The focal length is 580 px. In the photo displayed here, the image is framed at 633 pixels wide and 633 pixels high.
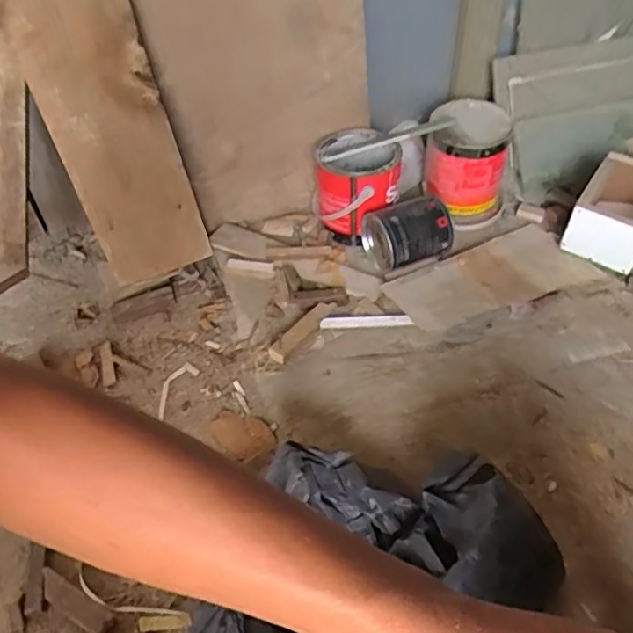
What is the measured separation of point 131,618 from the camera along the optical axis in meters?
0.686

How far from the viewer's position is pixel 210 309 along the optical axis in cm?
103.8

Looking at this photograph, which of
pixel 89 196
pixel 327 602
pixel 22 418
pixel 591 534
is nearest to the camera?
pixel 22 418

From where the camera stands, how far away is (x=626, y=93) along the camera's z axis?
114.6 cm

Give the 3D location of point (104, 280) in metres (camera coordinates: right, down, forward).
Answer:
(-0.389, -0.065, 1.061)

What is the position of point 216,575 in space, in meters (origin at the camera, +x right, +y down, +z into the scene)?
(-0.042, 0.110, 0.246)

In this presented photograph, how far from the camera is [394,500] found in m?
0.645

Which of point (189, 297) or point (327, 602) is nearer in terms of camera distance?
point (327, 602)

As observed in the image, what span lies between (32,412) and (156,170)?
0.827 m

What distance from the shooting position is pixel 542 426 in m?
0.799

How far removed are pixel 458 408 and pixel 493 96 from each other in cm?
67.1

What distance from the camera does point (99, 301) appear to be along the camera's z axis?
3.475ft

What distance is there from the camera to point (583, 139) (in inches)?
45.57

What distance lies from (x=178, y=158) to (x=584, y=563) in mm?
854

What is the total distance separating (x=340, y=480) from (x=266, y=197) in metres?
0.639

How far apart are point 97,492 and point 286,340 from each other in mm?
689

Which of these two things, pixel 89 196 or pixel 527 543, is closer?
pixel 527 543

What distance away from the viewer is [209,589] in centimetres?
25.4

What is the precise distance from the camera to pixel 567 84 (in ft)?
3.720

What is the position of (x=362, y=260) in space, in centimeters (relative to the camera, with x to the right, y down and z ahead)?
(8.5, -10.2, 106.3)

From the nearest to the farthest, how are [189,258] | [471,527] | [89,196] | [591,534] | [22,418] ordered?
[22,418]
[471,527]
[591,534]
[89,196]
[189,258]

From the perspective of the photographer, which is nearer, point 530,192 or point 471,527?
point 471,527

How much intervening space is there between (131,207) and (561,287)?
0.742m
